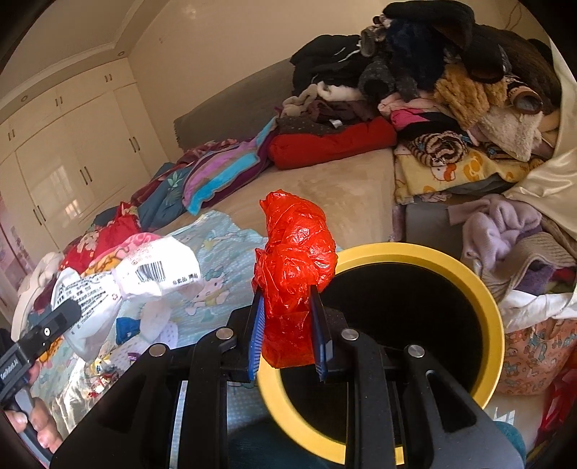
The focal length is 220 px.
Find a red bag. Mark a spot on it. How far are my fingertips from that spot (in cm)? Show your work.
Where the fingertips would meet: at (288, 298), depth ~ 12.9 cm
Red bag: at (297, 258), depth ~ 11.9 cm
Forward = object depth - fingertip depth = 11.9 - 12.9 = -1.0 cm
Right of the fingertips ~ 0.5 cm
Down from the fingertips ~ -2.5 cm
Straight-line distance = sqrt(forward**2 + right**2 + down**2) = sqrt((-1.0)**2 + 0.5**2 + (-2.5)**2) = 2.7 cm
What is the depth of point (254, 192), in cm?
79.2
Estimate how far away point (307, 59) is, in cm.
85.9
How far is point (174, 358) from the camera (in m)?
0.064
